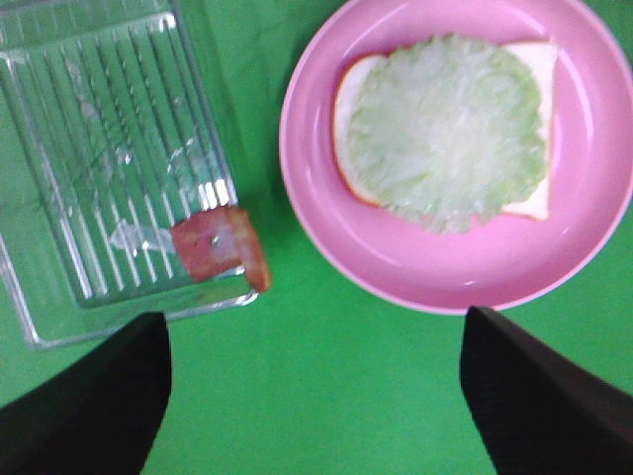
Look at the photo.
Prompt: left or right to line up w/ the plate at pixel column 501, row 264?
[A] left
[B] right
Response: [B]

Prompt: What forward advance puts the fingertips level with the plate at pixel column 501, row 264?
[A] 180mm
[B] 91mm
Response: [A]

